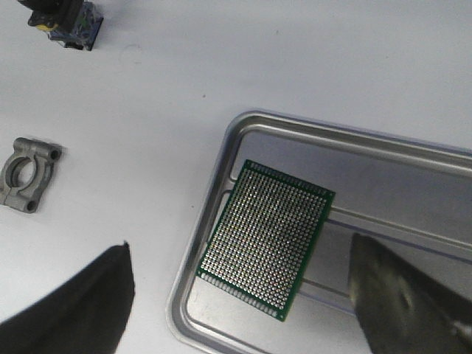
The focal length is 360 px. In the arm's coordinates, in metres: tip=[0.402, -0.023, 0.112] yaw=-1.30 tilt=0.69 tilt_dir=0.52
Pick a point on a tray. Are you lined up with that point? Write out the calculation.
Tray: pixel (403, 192)
Where the gripper would land, going straight down: (279, 274)
Error right in the picture ≈ 0.074 m
Error up in the picture ≈ 0.044 m
Picture right, in the arm's axes = (cos(yaw), sin(yaw)) = (cos(-1.30), sin(-1.30)) = (0.267, -0.964)
Picture up, in the arm's axes = (-sin(yaw), cos(yaw)) = (0.964, 0.267)
Move = error right × picture right + error up × picture up = 0.074 × (0.267, -0.964) + 0.044 × (0.964, 0.267) = (0.062, -0.060) m
New position = tip + move = (0.402, -0.023) + (0.062, -0.060) = (0.464, -0.083) m
Distance to move = √(0.062² + (-0.060)²) = 0.086 m
Lined up (within 0.02 m)? 0.086 ≥ 0.02, so no
